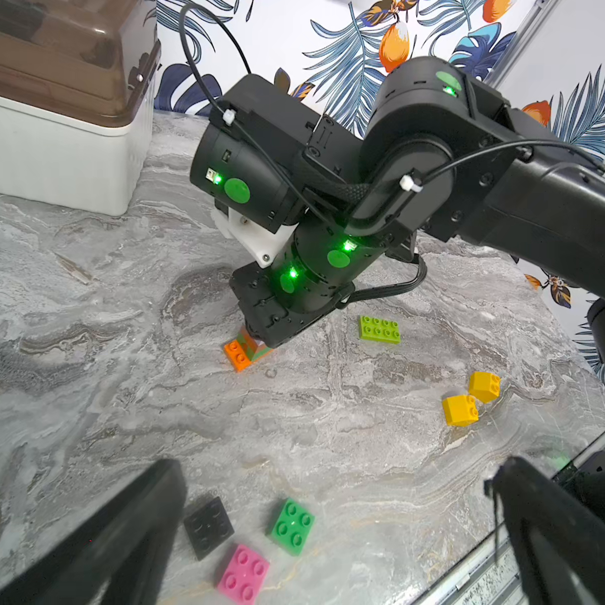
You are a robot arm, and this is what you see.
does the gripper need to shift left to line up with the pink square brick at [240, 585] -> Yes
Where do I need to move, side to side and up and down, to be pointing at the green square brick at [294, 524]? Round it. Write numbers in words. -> Left four centimetres / down twenty-four centimetres
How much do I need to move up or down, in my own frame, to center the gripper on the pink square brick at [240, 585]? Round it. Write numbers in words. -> Down twenty-four centimetres
